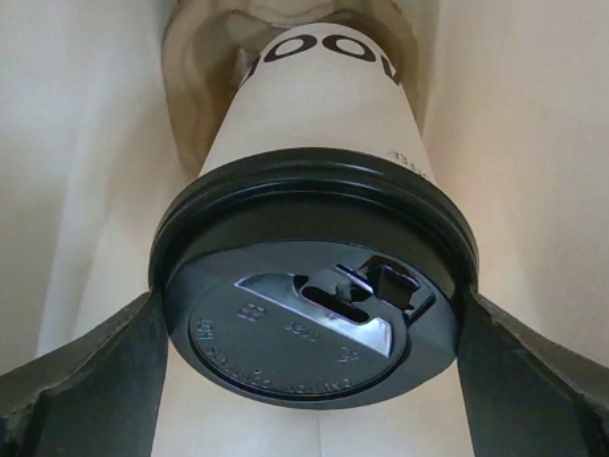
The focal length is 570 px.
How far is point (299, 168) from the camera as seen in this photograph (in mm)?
128

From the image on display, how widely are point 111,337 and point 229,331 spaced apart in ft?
0.119

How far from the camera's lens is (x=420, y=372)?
5.73 inches

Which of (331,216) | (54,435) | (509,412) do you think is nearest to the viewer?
(54,435)

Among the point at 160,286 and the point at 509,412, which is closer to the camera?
the point at 509,412

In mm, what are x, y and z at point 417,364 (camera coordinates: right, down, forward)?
(29, 35, 143)

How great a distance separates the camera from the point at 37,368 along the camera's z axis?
0.095 metres

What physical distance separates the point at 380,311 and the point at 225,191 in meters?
0.045

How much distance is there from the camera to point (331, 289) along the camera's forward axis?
129mm

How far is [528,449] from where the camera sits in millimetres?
95

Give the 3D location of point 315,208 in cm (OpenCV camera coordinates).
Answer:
(0.3, -0.4, 12.6)

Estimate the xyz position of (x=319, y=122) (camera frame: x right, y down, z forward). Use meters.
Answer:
(0.004, -0.028, 0.151)

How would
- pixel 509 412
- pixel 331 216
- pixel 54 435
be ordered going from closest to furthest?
pixel 54 435
pixel 509 412
pixel 331 216

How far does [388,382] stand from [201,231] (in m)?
0.062

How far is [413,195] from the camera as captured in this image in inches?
5.09

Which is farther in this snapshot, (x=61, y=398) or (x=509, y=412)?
(x=509, y=412)

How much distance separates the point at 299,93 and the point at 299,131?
0.097 ft

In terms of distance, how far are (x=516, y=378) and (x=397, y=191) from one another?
0.048 m

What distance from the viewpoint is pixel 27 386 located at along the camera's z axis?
8.7cm

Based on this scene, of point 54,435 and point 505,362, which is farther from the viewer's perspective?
point 505,362

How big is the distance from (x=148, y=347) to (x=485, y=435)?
0.075 metres

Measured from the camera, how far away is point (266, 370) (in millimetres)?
149

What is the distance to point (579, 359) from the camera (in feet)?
0.318
